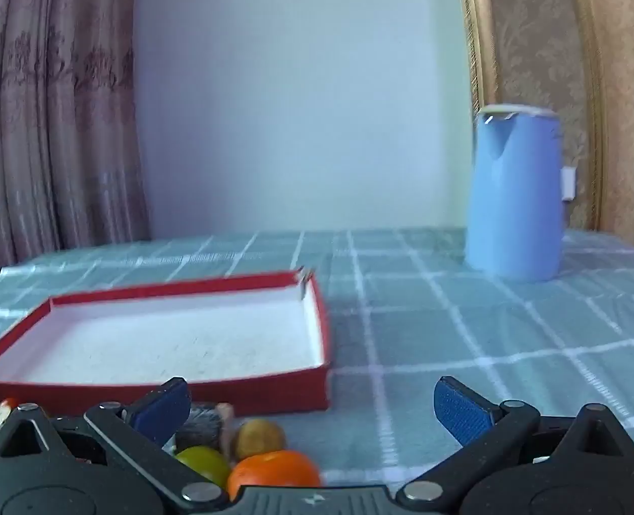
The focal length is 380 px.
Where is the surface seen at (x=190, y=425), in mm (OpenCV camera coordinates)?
(-70, 91, 184)

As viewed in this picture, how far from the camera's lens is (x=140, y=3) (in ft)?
3.880

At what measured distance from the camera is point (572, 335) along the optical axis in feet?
0.978

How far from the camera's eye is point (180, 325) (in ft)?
1.201

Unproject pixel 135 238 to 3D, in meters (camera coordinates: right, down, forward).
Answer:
(-0.745, -0.089, 1.426)

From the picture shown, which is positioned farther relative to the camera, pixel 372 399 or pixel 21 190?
pixel 21 190

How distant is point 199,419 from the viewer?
187 millimetres

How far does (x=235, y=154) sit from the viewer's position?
1.271 metres

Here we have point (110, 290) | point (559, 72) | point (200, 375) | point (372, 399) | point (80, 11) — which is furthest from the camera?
point (80, 11)

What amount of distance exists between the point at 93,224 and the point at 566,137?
158.5 cm

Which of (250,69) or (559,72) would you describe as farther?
(250,69)

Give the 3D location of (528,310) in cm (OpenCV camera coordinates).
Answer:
(22.8, 5.3, 35.8)

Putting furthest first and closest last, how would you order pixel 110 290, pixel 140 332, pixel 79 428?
pixel 110 290, pixel 140 332, pixel 79 428

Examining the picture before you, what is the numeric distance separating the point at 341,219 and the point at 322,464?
1066 millimetres

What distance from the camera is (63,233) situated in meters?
1.051

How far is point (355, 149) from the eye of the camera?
1150 mm

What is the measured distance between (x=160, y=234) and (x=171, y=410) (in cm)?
148.3

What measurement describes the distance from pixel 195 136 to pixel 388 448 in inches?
52.08

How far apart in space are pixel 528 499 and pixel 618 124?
1226mm

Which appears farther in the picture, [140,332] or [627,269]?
[627,269]

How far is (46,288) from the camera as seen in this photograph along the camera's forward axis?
0.509m

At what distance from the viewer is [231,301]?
40.0 centimetres

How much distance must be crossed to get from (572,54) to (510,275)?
83.0 cm
